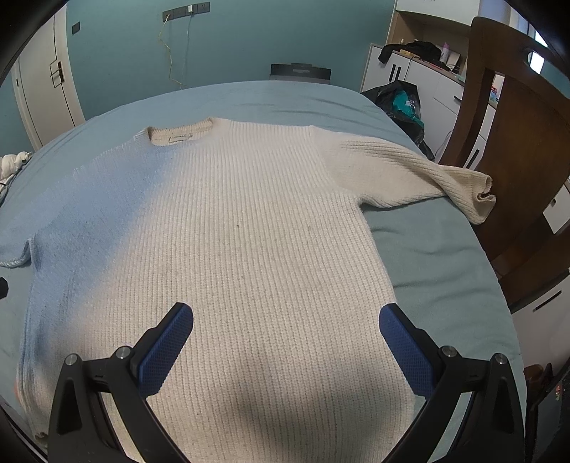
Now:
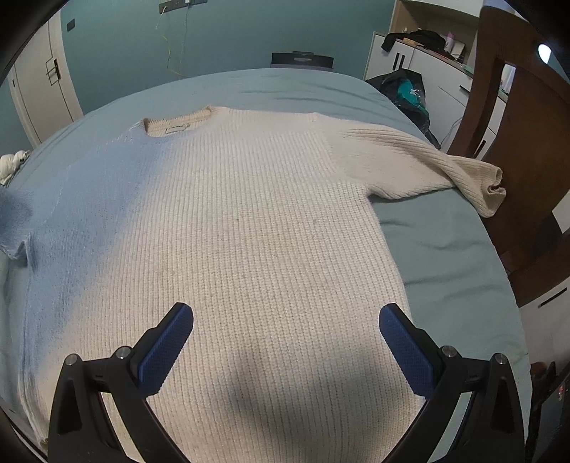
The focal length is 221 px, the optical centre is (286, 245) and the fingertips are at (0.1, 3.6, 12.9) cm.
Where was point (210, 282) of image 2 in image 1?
[212, 282]
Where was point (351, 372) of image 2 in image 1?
[344, 367]
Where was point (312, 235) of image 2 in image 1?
[307, 241]
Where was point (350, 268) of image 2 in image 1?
[342, 271]
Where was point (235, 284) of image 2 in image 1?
[235, 284]
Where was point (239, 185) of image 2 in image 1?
[239, 194]
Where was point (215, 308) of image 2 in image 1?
[216, 306]
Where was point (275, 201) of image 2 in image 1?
[273, 210]
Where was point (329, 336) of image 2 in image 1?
[322, 333]
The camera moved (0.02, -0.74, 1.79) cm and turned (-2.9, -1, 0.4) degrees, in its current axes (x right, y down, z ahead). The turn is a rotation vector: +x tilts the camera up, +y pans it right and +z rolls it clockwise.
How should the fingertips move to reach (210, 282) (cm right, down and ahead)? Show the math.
Match in image 1: (212, 282)
Lens distortion: small
Corrected for the turn = (212, 282) rotated by (2.9, 1, -0.4) degrees = (217, 271)
Parallax in y = 271 − 282 = -11 px
Pixels from centre = 271 − 245 = 26 px
Depth = (focal length × move down − pixels from centre × move ahead) / parallax = (221 × (-0.74) − 26 × 1.79) / (-11) = (-163.54 − 46.54) / (-11) = -210.08 / (-11) = 19.1 cm
Right of the camera ≈ -6.9 cm
Down from the camera ≈ 3.3 cm
Offset = (right, down, depth) − fingertips = (-6.9, 3.3, 19.1) − (0.1, 3.6, 12.9) = (-7.0, -0.3, 6.2) cm
Is that point where the fingertips would close? no
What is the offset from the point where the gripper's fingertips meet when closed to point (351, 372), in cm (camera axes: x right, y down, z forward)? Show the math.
Match in image 1: (344, 367)
Lens distortion: too large to triangulate
Estimated depth ≈ 16.6 cm
Right of the camera ≈ 5.8 cm
Down from the camera ≈ 11.2 cm
Offset = (right, down, depth) − fingertips = (5.8, 11.2, 16.6) − (0.1, 3.6, 12.9) = (5.7, 7.6, 3.7) cm
Is that point where the fingertips would close? no
